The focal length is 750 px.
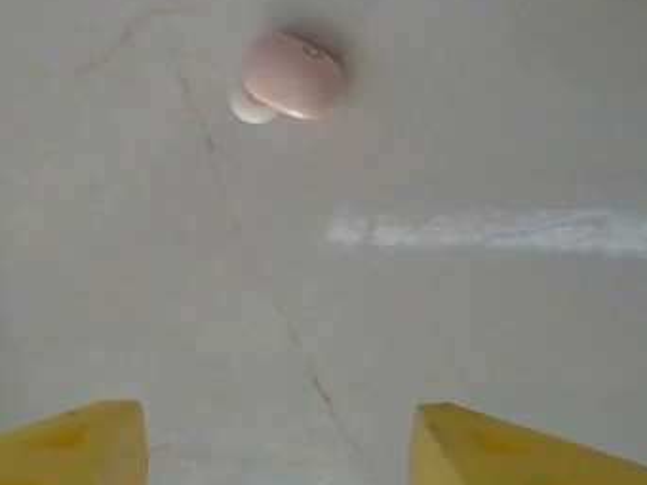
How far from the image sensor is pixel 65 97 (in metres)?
0.202

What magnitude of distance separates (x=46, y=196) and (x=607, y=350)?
0.163 meters

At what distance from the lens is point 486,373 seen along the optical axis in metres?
0.180

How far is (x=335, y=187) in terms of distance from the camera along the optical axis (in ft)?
0.569

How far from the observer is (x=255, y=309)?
0.206 metres

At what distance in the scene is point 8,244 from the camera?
0.250m

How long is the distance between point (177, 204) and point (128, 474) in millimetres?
121

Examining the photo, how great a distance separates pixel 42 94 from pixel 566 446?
0.572ft

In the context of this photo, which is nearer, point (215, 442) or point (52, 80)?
point (52, 80)

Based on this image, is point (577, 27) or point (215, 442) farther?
point (215, 442)

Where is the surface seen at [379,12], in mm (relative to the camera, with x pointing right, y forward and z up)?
(11, 147, 46)

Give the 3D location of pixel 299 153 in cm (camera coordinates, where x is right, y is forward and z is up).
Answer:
(-0.6, 17.3, 2.1)

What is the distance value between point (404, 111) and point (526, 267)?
1.63 inches

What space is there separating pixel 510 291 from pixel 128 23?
11.0 cm

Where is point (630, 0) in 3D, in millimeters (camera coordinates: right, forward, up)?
(52, 126, 41)

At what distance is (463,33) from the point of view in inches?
5.57

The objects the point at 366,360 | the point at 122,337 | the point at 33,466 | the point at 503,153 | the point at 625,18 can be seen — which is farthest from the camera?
the point at 122,337

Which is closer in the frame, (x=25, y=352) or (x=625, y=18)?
(x=625, y=18)

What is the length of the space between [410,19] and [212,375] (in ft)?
0.426

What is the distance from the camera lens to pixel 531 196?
5.99 inches

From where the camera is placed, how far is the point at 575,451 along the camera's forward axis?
81 mm

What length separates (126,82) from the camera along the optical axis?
0.188 meters

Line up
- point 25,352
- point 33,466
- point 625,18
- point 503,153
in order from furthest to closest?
1. point 25,352
2. point 503,153
3. point 625,18
4. point 33,466
